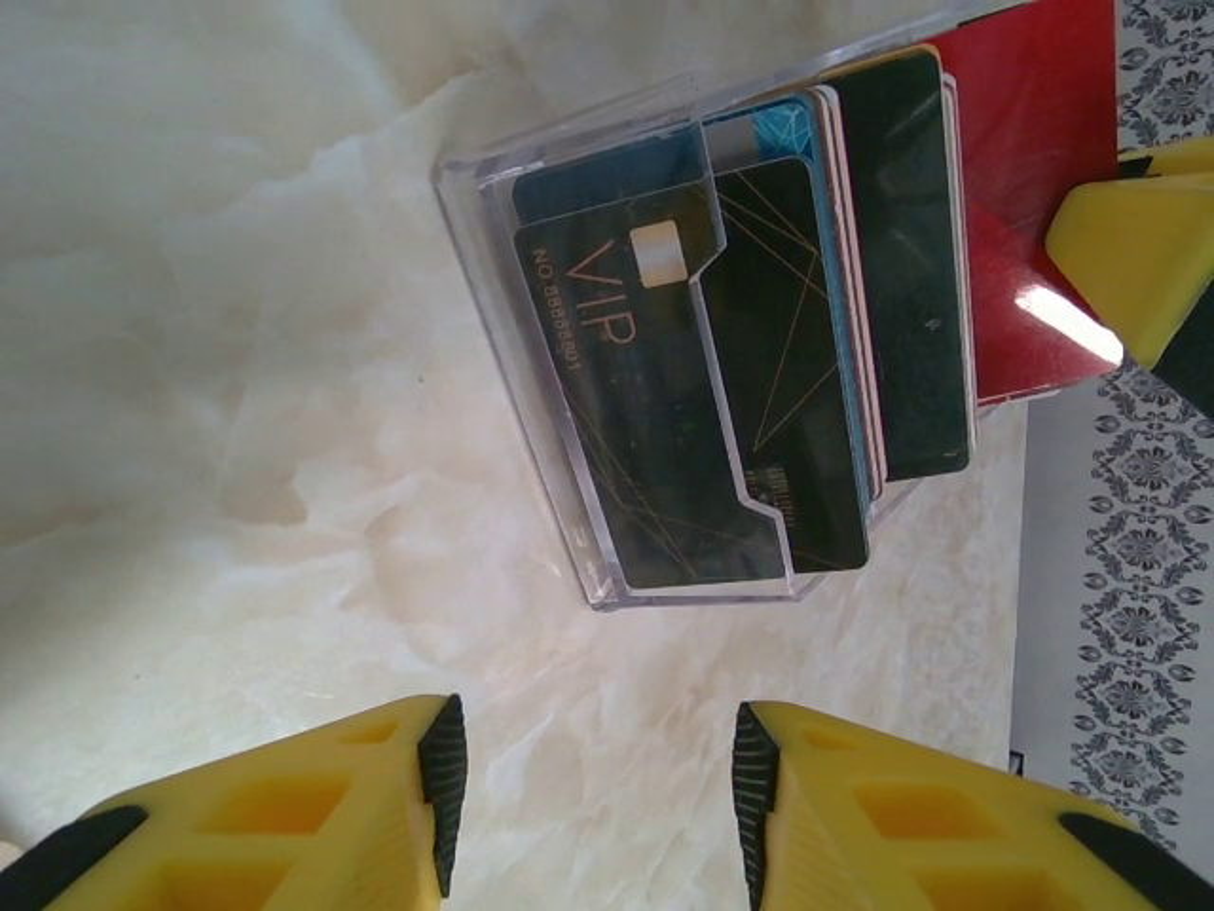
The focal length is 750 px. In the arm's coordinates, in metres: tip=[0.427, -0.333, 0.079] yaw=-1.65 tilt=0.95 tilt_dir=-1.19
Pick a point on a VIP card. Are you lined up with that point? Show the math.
VIP card: at (617, 437)
Where the gripper would land if lowered vertically: (341, 638)
Offset right in the picture ≈ 0.048 m
Offset up in the picture ≈ 0.034 m
Picture right, in the arm's axes = (cos(yaw), sin(yaw)) = (cos(-1.65), sin(-1.65)) = (-0.079, -0.997)
Picture up, in the arm's axes = (-sin(yaw), cos(yaw)) = (0.997, -0.079)
Move = offset right × picture right + offset up × picture up = 0.048 × (-0.079, -0.997) + 0.034 × (0.997, -0.079) = (0.030, -0.051) m
Target = tip + move = (0.427, -0.333) + (0.030, -0.051) = (0.457, -0.384) m
Length of the move = √(0.030² + (-0.051)²) = 0.059 m
Lined up (within 0.02 m)? 0.059 ≥ 0.02, so no
